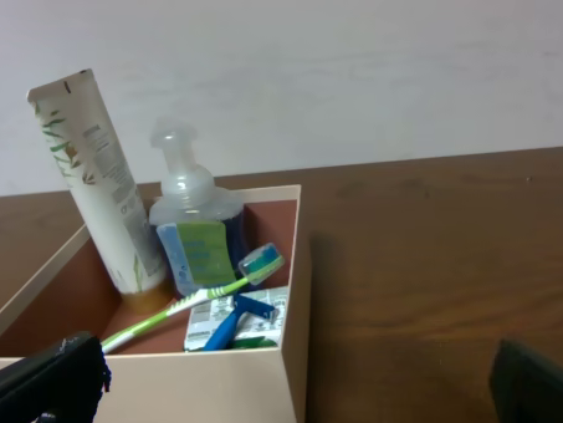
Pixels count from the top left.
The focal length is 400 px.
What three-part shift, in the hand's frame, reaches the small box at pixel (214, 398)?
(A) right by 0.043 meters, then down by 0.107 meters, then forward by 0.087 meters
(B) left by 0.043 meters, then up by 0.107 meters, then forward by 0.087 meters
(C) left by 0.043 meters, then down by 0.107 meters, then forward by 0.087 meters
(D) right by 0.043 meters, then up by 0.107 meters, then forward by 0.087 meters
C
What left-right shift would put the TCP in line with the bottle at pixel (198, 213)?
(A) right by 0.074 meters
(B) left by 0.074 meters
B
how far is the hand from the toothbrush at pixel (261, 263) at the finger tips
(A) 0.241 meters
(B) 0.341 meters
A
Along the gripper's axis, how far is the bottle at pixel (198, 213) ahead of the jaws?
(A) 0.385 meters
(B) 0.215 meters
(C) 0.690 meters
(D) 1.235 meters
B
